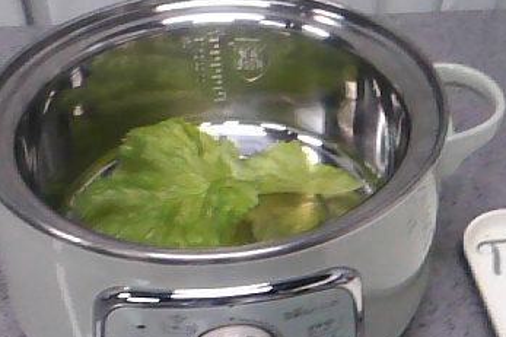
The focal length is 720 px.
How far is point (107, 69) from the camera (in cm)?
42.6
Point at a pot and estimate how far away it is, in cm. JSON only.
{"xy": [244, 331], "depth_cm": 29.8}
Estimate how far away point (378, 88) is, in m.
0.41
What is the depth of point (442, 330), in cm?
42.3
